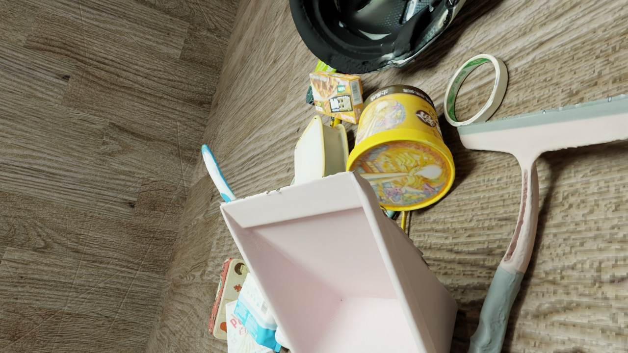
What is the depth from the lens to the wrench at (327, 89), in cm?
92.2
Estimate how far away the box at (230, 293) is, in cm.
98.8
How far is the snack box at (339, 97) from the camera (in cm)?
79.3
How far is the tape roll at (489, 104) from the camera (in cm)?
50.8
